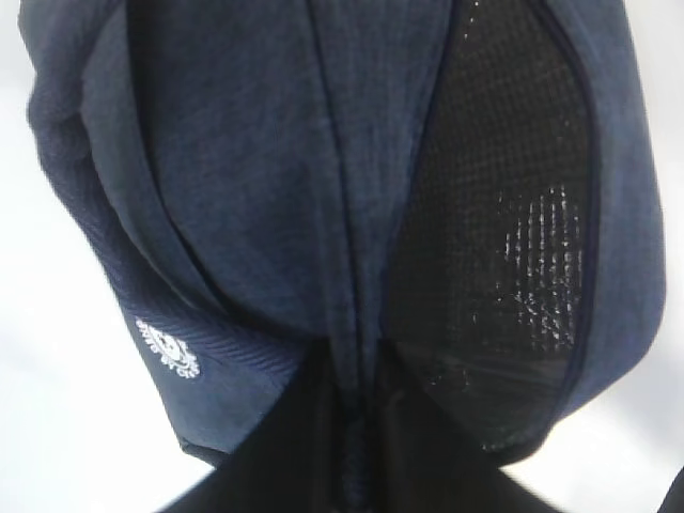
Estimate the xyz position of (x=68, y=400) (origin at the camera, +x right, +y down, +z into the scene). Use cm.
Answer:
(-18.0, 10.6, 34.9)

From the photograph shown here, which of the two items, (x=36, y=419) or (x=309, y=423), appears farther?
(x=36, y=419)

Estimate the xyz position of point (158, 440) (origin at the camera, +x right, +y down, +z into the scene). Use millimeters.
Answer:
(-122, 134, 352)

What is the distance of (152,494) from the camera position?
357mm

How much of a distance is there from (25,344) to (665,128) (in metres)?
0.43

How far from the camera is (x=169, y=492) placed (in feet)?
1.17

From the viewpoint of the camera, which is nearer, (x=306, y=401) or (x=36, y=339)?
(x=306, y=401)

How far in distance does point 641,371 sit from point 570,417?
0.06m

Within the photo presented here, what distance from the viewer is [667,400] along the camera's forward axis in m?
0.35

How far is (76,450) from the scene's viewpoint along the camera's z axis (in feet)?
1.16

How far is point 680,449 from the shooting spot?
352 mm

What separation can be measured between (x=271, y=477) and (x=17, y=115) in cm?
33.5

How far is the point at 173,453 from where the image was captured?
354 millimetres

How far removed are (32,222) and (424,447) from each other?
0.33m

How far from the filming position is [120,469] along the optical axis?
355 millimetres

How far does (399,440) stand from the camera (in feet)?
0.26
